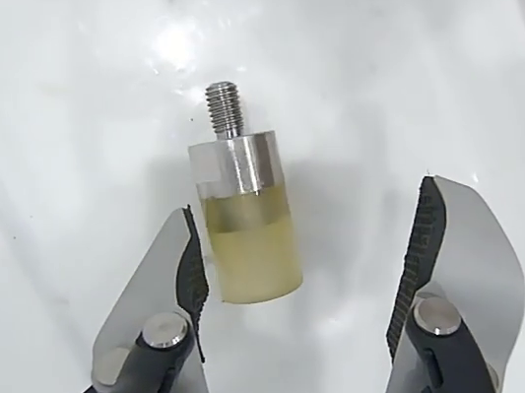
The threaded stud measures 2.3 cm across.
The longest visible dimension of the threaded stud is 6.2 cm.
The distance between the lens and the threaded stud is 12.3 cm.
